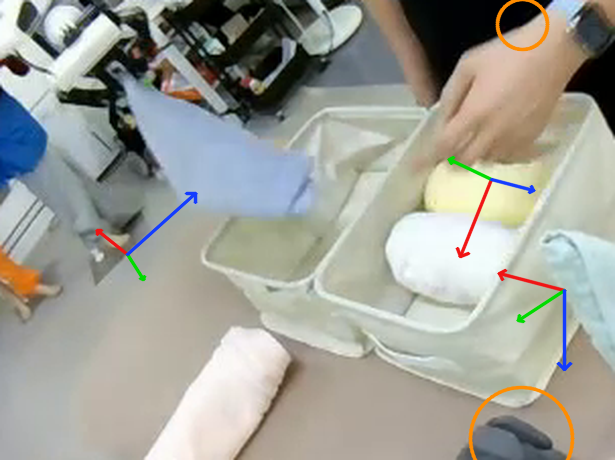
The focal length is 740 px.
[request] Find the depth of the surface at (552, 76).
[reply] 59.2 cm
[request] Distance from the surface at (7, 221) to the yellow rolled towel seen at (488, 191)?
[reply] 405.3 cm
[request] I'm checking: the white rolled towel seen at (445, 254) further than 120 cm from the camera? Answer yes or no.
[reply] no
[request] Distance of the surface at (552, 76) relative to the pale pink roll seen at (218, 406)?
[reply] 51.8 cm
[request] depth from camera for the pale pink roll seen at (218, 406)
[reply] 83.7 cm
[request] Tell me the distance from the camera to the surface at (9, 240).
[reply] 428.7 cm
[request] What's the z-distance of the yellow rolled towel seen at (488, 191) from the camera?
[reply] 75.0 cm
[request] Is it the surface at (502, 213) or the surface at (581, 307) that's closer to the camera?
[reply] the surface at (581, 307)
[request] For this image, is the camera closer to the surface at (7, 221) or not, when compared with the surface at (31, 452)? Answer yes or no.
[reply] no
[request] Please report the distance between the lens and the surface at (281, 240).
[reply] 98.6 cm
